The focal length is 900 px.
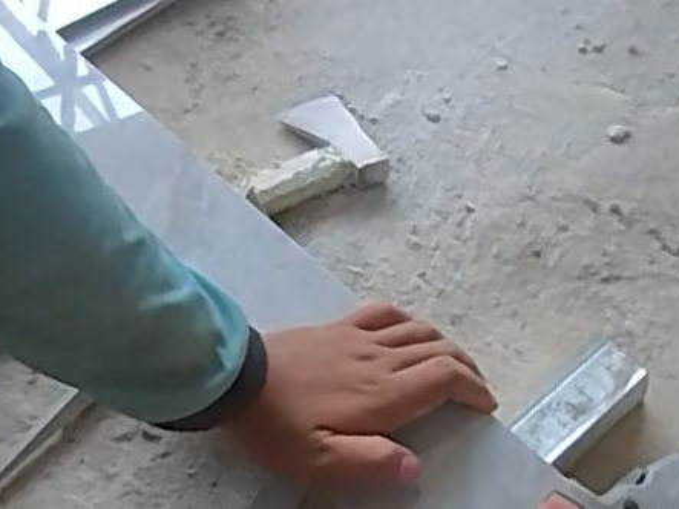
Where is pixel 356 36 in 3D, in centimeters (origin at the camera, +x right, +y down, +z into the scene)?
(1.4, -18.7, 76.8)

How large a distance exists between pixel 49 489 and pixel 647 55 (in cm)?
56.1

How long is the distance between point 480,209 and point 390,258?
0.077 m

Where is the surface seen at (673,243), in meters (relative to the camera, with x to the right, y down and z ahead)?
(0.232, -0.008, 0.628)

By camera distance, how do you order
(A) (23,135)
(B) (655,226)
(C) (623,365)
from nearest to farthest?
(A) (23,135) < (C) (623,365) < (B) (655,226)

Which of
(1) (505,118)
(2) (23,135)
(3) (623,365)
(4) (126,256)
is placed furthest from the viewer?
(1) (505,118)

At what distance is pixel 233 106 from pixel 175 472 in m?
0.311

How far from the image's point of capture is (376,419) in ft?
1.541

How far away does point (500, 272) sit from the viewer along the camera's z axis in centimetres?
62.1

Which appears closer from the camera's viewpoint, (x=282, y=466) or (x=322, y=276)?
(x=282, y=466)

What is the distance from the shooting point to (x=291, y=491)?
53.6cm

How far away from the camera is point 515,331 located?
0.596 m

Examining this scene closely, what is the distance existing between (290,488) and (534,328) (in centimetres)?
19.3

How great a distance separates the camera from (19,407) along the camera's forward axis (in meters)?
0.577

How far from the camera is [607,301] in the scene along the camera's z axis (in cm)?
60.7

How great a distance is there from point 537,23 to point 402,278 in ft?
0.935

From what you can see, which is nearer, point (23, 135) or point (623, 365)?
point (23, 135)

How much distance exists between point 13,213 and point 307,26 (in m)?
0.471

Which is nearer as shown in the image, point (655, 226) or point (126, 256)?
point (126, 256)

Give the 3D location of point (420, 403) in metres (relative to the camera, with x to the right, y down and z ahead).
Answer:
(0.043, 0.079, 0.473)

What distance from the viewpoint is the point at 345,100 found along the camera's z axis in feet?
2.356

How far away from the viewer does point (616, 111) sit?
704 millimetres

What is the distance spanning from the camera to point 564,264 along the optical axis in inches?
24.49
